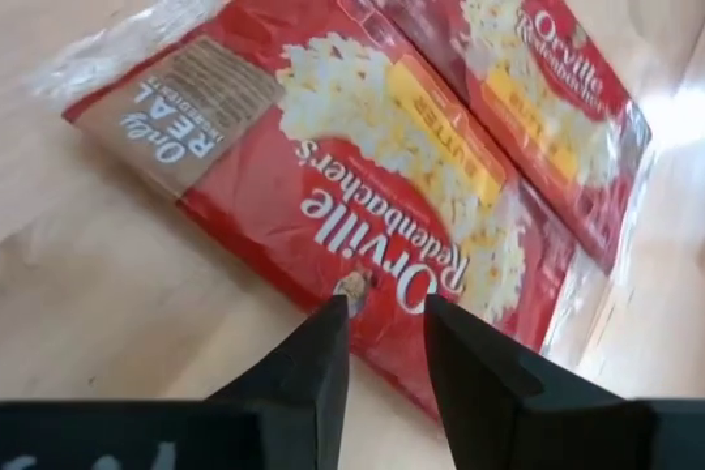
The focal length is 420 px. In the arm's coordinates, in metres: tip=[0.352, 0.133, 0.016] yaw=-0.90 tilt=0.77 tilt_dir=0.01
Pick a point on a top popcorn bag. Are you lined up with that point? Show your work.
Top popcorn bag: pixel (512, 51)
Where the gripper would land if lowered straight down: (365, 311)
Offset right in the image ≈ 0.077 m
Offset up in the image ≈ 0.114 m
Image right, in the arm's axes = (cos(yaw), sin(yaw)) = (cos(-0.90), sin(-0.90)) = (0.622, -0.783)
Image up, in the arm's axes = (-sin(yaw), cos(yaw)) = (0.783, 0.622)
Move = offset right × image right + offset up × image up = 0.077 × (0.622, -0.783) + 0.114 × (0.783, 0.622) = (0.137, 0.011) m
Target = tip + move = (0.352, 0.133) + (0.137, 0.011) = (0.489, 0.144) m
Length of the move = √(0.137² + 0.011²) = 0.137 m
Lined up (within 0.02 m)? 0.137 ≥ 0.02, so no
